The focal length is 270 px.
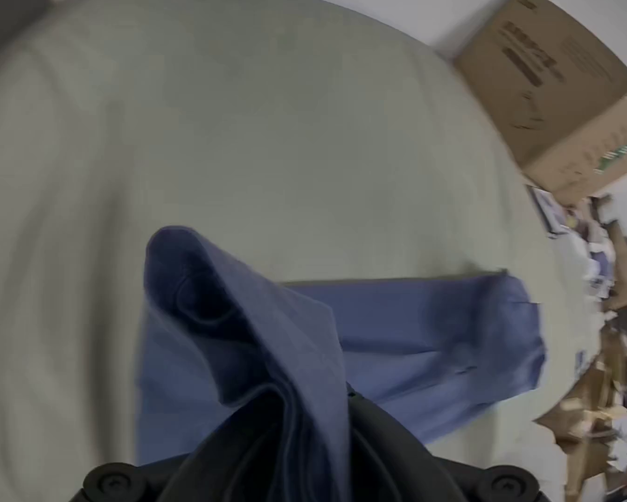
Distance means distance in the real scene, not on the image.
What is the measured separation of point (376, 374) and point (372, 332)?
0.119 ft

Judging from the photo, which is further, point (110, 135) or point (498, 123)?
point (498, 123)

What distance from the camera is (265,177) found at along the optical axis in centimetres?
24.2

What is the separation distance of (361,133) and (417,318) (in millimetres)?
238

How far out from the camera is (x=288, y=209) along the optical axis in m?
0.238

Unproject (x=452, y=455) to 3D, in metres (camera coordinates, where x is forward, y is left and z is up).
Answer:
(0.216, -0.161, -0.232)

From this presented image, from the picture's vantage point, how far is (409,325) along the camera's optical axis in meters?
0.230

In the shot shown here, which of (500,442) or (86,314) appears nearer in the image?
(86,314)

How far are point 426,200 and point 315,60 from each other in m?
0.290

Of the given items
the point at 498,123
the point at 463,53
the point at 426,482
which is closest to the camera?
the point at 426,482

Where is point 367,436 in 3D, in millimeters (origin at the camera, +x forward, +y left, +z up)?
(61, -15, -52)

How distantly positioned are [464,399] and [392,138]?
351mm

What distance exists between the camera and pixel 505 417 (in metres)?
0.269

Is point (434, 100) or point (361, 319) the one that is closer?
point (361, 319)

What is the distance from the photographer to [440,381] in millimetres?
224

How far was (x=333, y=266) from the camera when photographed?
0.235 meters

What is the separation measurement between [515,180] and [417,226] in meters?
0.510

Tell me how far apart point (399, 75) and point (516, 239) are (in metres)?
0.417

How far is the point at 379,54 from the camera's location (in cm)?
49.0

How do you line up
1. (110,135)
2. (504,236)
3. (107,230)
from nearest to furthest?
(107,230) → (110,135) → (504,236)

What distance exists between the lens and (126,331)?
0.497 feet

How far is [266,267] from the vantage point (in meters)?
0.210

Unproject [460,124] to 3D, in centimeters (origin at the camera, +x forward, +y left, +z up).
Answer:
(50.4, -33.4, 29.3)
